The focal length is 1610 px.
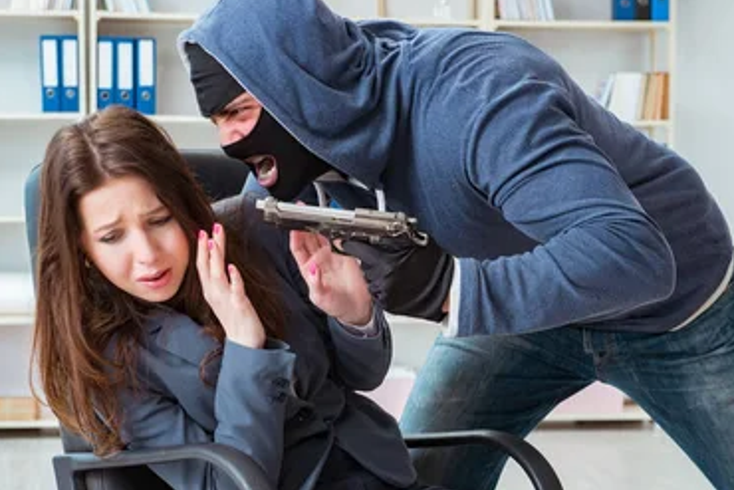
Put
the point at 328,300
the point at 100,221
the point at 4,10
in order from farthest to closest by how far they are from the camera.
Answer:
the point at 4,10, the point at 100,221, the point at 328,300

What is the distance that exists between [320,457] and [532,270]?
45cm

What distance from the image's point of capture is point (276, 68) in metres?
1.74

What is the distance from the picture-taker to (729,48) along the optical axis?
6395 mm

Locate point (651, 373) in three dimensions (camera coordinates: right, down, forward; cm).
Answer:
(37, 17, 207)

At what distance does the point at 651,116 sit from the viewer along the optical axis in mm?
6114

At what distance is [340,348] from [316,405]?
3.4 inches

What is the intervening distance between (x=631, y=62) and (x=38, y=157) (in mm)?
2355

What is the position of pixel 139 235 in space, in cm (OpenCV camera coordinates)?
(-27, -1, 195)

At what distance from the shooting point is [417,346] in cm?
631

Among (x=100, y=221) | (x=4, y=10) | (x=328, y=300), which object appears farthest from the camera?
(x=4, y=10)

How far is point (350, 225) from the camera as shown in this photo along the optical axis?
5.31ft

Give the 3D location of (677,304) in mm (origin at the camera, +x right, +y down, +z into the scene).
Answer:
(389, 74, 1997)

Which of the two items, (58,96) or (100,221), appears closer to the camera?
(100,221)

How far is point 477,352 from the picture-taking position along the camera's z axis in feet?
7.01

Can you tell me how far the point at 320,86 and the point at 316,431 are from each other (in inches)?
17.4

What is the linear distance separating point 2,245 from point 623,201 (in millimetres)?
4869

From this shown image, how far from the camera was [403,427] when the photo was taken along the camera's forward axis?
2.19 meters

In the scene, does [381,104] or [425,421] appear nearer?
[381,104]

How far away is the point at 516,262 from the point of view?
1.61m

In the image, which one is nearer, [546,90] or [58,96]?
[546,90]

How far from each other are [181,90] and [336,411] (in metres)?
4.37

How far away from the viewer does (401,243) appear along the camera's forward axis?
161 centimetres
